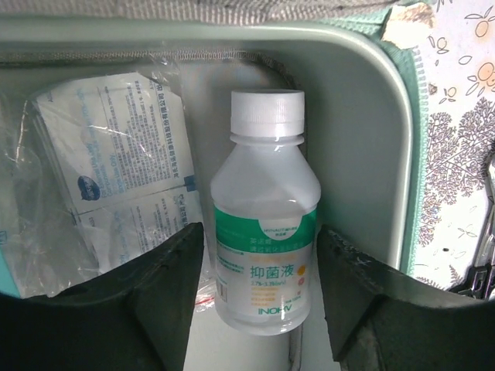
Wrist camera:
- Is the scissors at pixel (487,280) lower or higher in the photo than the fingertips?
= lower
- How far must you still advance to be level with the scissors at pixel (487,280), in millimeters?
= 26
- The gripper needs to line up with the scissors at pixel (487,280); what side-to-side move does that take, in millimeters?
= right 172
